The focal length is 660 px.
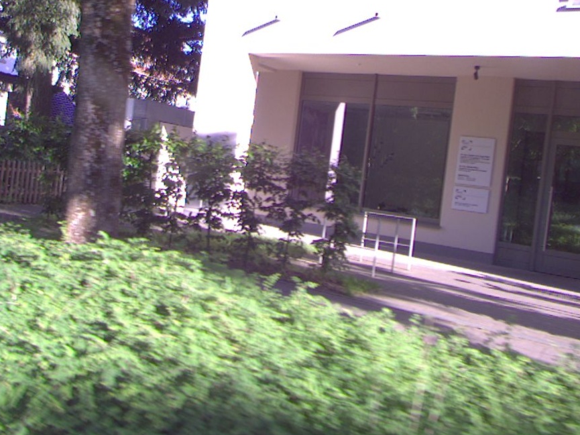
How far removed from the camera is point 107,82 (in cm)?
460

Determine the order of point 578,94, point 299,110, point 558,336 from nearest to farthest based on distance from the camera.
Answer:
point 558,336
point 578,94
point 299,110

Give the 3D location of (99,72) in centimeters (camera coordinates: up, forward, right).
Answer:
(99, 456, -134)

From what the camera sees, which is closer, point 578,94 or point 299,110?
point 578,94

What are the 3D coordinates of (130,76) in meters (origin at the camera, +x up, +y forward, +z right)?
(1.00, 4.77, -1.18)

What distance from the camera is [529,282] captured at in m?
11.5

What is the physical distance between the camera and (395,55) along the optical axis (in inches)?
469

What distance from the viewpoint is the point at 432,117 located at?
52.7ft

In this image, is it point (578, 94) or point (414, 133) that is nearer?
point (578, 94)

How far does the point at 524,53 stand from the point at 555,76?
1.89 m

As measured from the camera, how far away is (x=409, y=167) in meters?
17.5

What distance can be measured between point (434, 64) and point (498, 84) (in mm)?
1530

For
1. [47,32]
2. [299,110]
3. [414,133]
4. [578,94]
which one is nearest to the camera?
[578,94]

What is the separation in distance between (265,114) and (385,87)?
302cm

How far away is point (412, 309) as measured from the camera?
7531 millimetres

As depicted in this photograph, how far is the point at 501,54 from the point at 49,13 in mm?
11663

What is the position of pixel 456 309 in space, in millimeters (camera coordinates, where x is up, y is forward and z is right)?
(-1022, 7823, 1922)

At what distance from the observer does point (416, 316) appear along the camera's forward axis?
7.24 m

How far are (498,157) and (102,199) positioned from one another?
10270 mm

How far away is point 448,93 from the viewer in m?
13.9

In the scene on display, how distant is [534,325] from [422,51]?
18.7ft

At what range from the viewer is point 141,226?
9.53 m

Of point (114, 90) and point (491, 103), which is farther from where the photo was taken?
point (491, 103)
